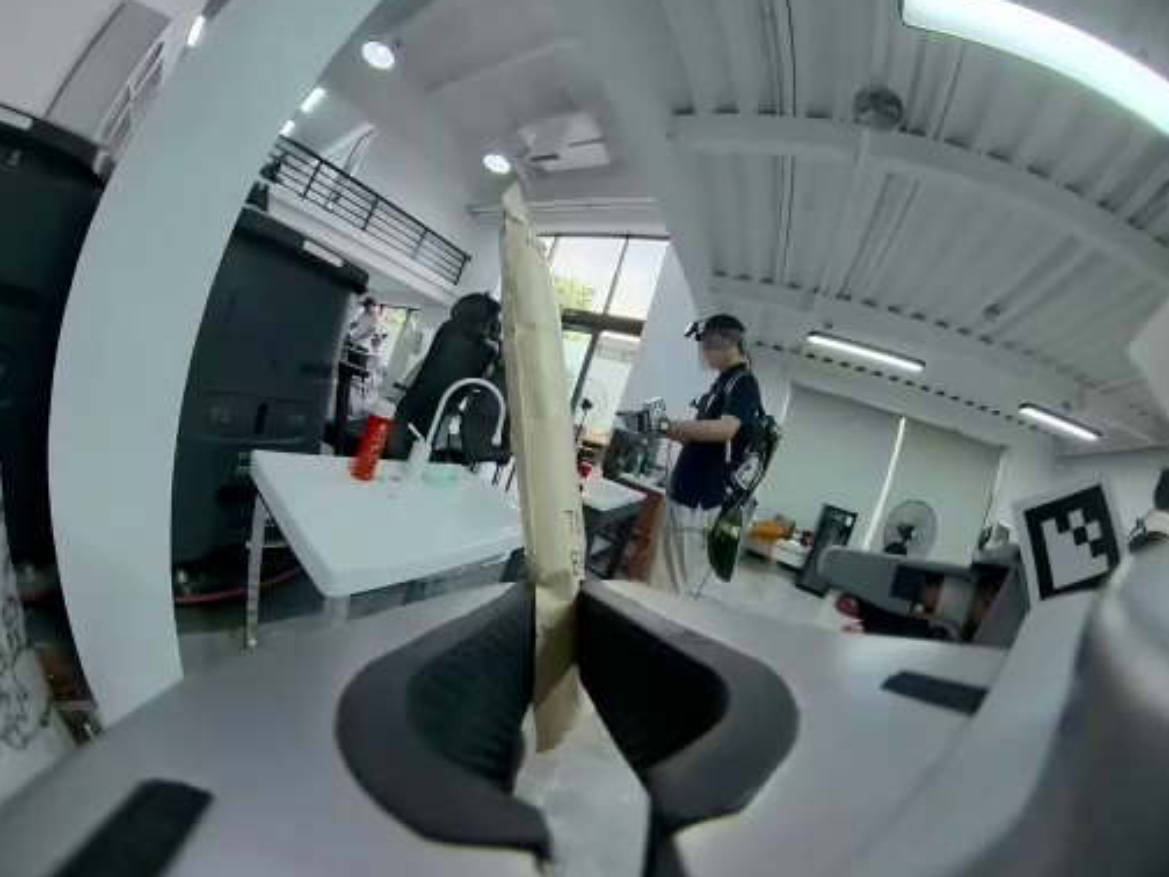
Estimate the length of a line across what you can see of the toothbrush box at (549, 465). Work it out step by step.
True span ~ 1.8 cm
Edges: (516, 468), (576, 463)
Span in the image = sqrt((576 - 516)**2 + (468 - 463)**2) = 60 px
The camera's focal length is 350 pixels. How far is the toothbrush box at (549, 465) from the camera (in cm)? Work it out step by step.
Depth = focal length * true span / span in the image = 350 * 1.8 / 60 = 10.5 cm
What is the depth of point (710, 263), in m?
2.844
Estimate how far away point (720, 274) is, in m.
3.082
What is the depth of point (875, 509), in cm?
357.1
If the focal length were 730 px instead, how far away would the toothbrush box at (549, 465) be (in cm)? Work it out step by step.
Depth = focal length * true span / span in the image = 730 * 1.8 / 60 = 21.9 cm
